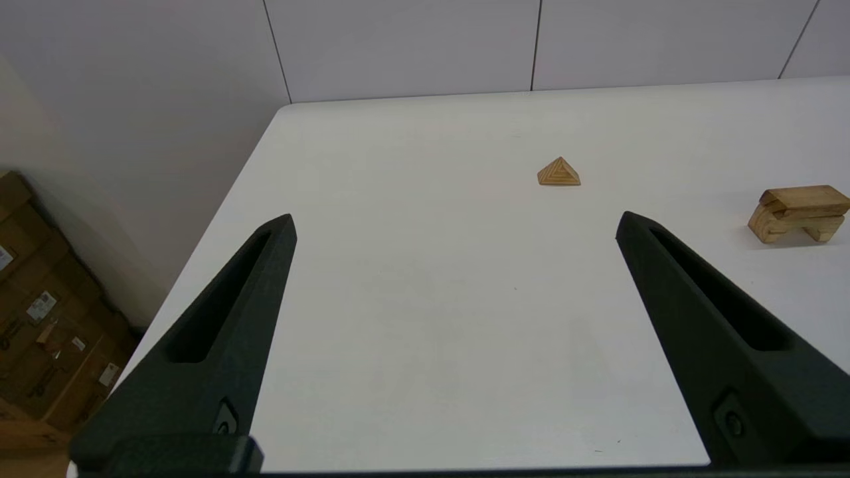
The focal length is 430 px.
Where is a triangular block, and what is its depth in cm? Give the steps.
Position in the image: (556, 174)
Edge pixels: (540, 170), (574, 170)
Apparent size = 574 - 540 = 34 px
Physical size: about 3.9 cm
Depth = focal length * physical size / apparent size = 430 * 3.9 / 34 = 49.3 cm
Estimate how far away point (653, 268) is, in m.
0.108
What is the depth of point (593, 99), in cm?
66.5
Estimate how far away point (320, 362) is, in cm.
33.3
